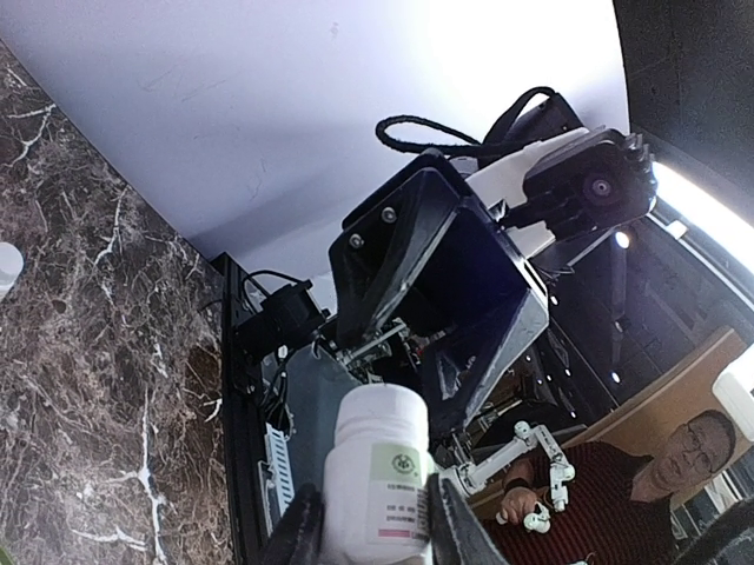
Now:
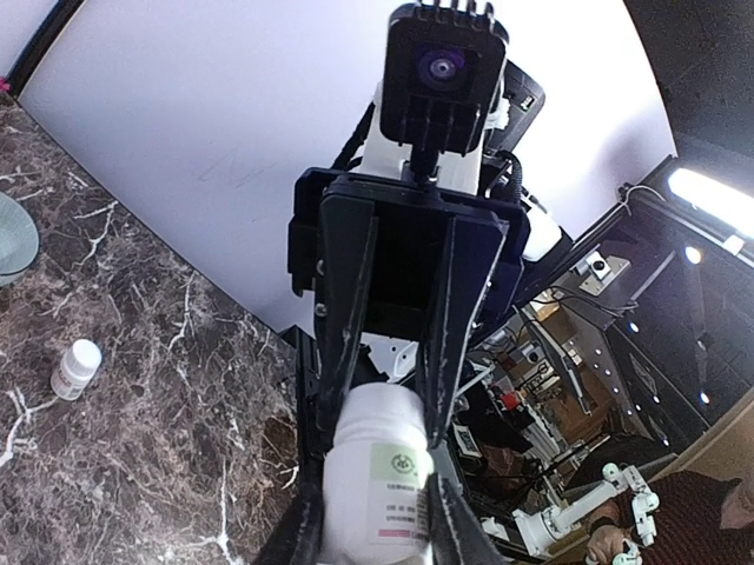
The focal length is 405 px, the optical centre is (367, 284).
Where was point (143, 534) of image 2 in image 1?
[60, 468]
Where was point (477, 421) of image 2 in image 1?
[392, 373]
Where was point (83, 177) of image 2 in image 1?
[22, 75]
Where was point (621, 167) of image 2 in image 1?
hidden
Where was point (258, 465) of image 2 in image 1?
[181, 395]
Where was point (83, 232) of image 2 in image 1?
[15, 132]
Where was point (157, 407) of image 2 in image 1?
[78, 326]
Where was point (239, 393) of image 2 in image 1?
[165, 317]
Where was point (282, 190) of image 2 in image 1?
[232, 108]
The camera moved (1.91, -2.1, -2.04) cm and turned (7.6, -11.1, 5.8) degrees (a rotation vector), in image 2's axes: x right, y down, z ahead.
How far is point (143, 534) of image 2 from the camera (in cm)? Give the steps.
Match in image 1: (60, 468)
Lens distortion: too large to triangulate
Depth ≈ 26.2 cm
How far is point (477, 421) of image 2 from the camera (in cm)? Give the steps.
Match in image 1: (392, 373)
Lens distortion: too large to triangulate
Depth ≈ 337.1 cm
